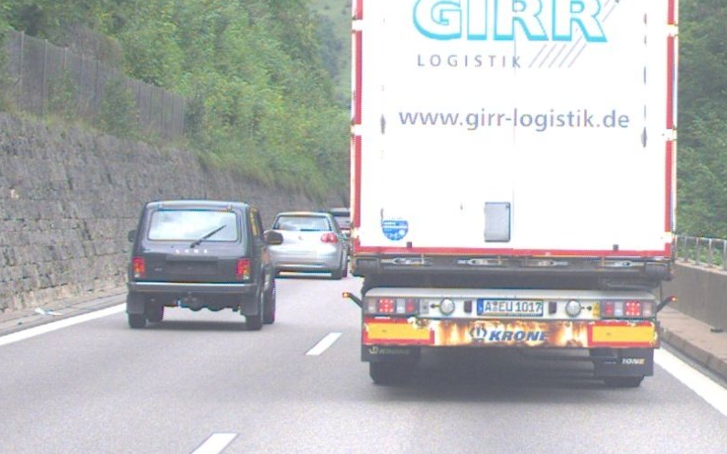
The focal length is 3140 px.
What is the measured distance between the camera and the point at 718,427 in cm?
2201

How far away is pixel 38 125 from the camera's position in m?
46.7

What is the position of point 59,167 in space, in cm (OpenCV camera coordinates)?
(-458, -90, 4768)

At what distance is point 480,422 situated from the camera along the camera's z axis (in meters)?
22.1

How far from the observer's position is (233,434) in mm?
20702

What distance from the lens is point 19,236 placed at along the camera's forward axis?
42.3 meters

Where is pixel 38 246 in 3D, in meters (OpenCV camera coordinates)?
(-4.47, 0.27, 43.63)

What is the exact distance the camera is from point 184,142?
6861 centimetres

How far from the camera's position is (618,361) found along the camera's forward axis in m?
25.6

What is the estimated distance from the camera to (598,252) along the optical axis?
937 inches

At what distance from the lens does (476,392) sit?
2570 centimetres
